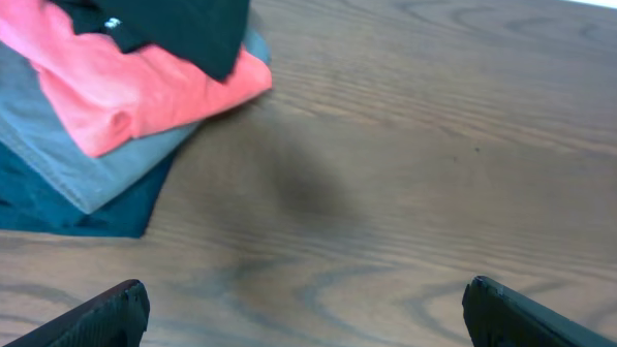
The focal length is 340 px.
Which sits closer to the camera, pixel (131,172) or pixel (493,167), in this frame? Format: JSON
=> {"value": "pixel (131,172)"}
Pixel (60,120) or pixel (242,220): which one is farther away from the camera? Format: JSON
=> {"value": "pixel (242,220)"}
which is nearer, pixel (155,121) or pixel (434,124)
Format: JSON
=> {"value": "pixel (155,121)"}
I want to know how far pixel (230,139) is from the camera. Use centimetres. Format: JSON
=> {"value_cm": 39.7}
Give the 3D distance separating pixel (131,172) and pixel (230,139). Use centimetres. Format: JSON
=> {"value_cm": 12.3}
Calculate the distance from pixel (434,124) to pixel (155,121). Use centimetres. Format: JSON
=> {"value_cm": 34.0}
